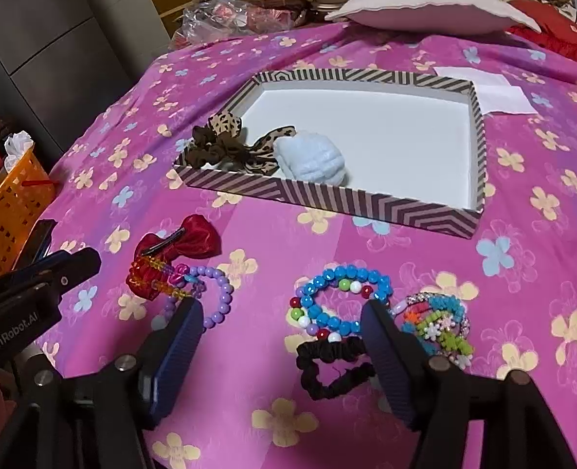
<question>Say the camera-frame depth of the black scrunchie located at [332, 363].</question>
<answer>19.7 cm</answer>
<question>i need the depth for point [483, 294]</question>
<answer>19.2 cm</answer>
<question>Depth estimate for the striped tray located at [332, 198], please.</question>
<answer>25.6 cm</answer>
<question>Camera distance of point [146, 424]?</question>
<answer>6.3 cm</answer>
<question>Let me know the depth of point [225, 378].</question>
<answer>20.8 cm</answer>
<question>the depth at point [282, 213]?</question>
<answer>29.1 cm</answer>
